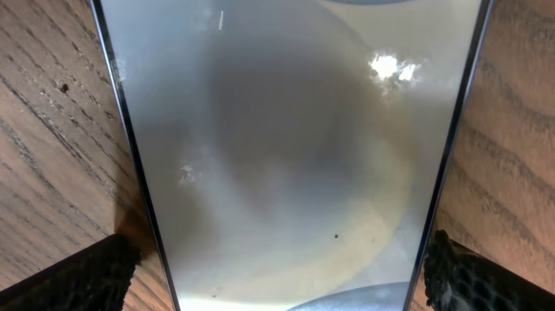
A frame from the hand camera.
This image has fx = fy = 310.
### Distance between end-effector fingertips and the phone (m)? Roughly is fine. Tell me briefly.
I estimate 0.05 m.

